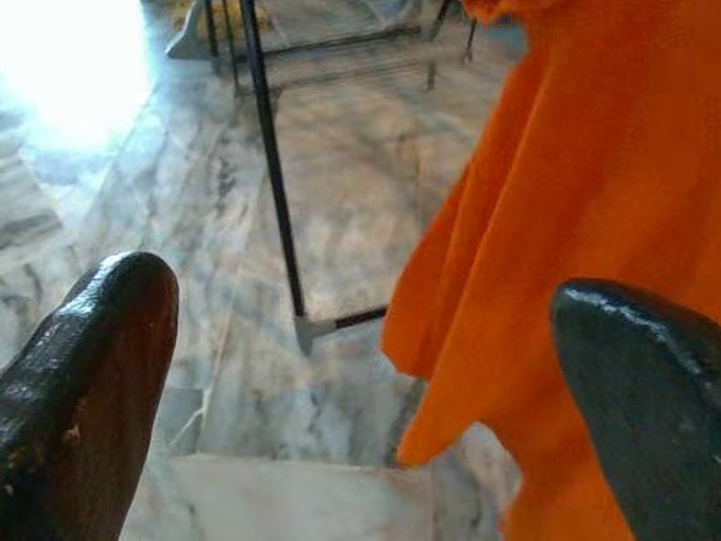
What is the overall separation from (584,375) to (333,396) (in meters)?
0.73

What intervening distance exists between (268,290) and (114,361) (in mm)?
844

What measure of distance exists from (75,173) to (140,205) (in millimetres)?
162

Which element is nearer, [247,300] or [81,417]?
[81,417]

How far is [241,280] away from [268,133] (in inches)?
12.14

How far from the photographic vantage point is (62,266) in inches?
35.97

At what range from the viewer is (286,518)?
0.70m

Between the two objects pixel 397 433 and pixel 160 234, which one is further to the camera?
pixel 160 234

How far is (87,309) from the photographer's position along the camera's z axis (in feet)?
0.24

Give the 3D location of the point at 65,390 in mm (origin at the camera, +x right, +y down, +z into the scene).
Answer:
(-32, 13, 61)

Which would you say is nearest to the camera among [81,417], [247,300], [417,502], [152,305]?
[81,417]

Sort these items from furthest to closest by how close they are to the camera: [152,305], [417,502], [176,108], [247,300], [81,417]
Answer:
[176,108] > [247,300] > [417,502] > [152,305] > [81,417]

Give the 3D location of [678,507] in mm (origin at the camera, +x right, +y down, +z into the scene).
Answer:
(37, 28, 71)

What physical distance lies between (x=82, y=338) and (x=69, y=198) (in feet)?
3.52

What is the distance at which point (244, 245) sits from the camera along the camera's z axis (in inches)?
37.81

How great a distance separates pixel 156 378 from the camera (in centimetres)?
8.9

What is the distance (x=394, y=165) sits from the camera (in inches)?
43.36

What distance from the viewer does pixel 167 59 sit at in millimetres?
1303

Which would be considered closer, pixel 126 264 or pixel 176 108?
pixel 126 264

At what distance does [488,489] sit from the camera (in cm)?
73.3

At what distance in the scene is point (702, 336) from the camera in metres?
0.07

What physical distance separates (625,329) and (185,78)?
132.1 centimetres

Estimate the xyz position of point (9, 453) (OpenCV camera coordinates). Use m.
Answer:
(-0.034, 0.018, 0.054)
